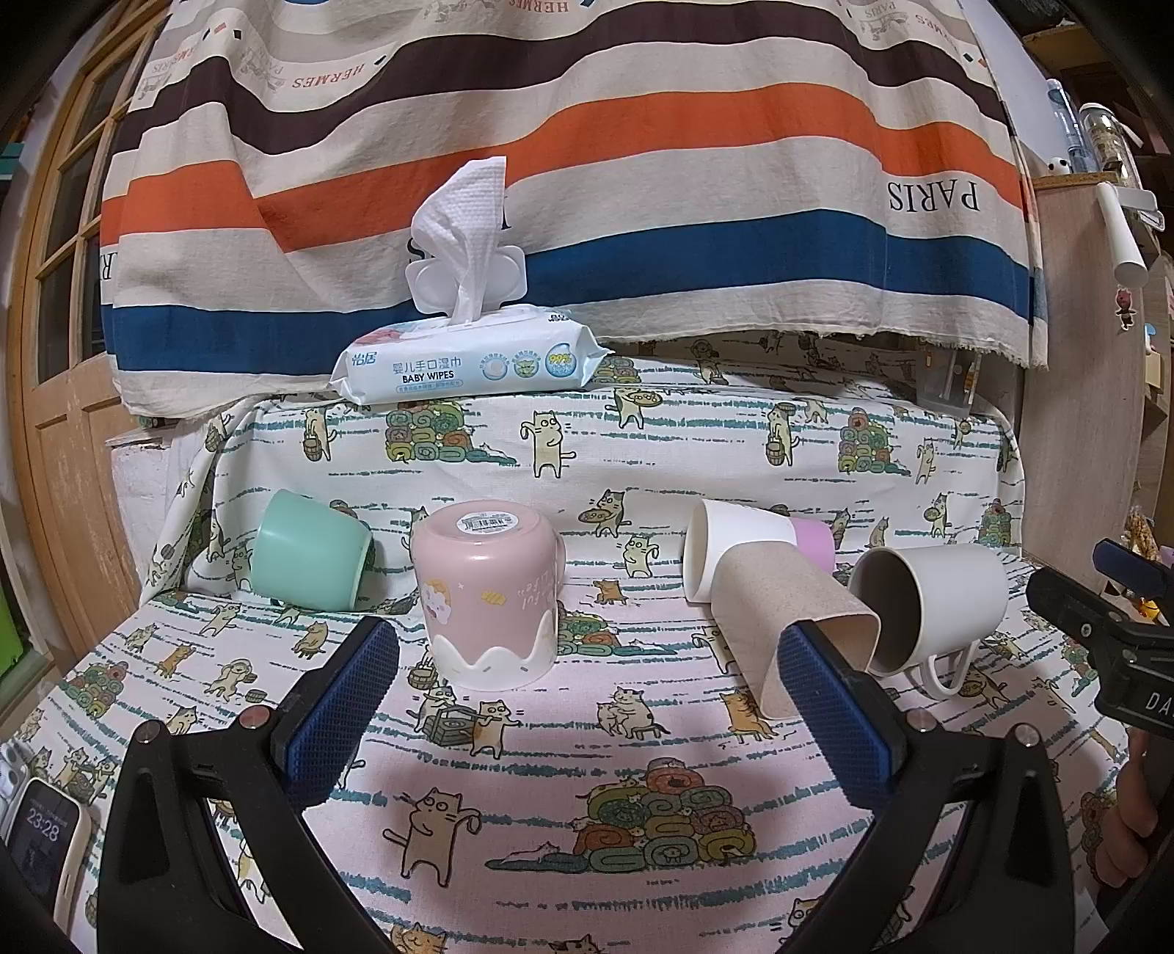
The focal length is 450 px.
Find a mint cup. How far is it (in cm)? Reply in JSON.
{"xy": [307, 548], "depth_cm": 29.6}
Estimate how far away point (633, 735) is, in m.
0.210
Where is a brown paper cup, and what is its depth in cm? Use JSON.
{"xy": [768, 588], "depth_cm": 23.6}
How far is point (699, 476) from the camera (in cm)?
36.1
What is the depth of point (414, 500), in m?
0.363
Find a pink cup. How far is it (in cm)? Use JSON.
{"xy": [486, 561], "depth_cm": 22.2}
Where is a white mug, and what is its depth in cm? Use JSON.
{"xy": [935, 601], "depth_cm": 19.7}
